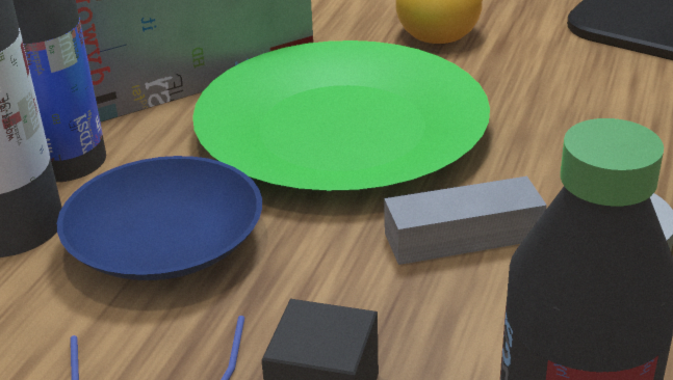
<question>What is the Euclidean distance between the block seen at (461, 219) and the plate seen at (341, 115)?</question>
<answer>15.7 centimeters.</answer>
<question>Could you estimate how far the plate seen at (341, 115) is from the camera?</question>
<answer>65.8 centimeters.</answer>
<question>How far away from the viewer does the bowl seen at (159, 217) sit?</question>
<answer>57.2 centimeters.</answer>
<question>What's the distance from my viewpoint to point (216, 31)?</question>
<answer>68.0 centimeters.</answer>
